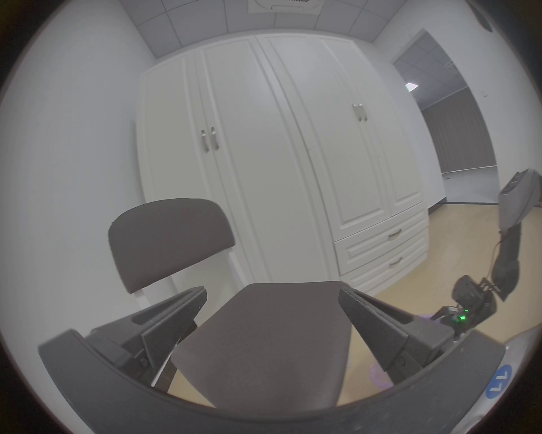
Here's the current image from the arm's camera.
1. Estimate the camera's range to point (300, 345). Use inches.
I'd say 8.3 in.
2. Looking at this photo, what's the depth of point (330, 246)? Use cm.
64.7 cm.
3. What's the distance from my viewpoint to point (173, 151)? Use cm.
Looks like 56.5 cm.
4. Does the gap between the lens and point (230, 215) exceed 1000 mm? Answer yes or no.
No
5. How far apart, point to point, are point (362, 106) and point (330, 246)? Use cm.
My estimate is 80.3 cm.
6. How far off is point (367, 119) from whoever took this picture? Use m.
0.626 m, roughly.
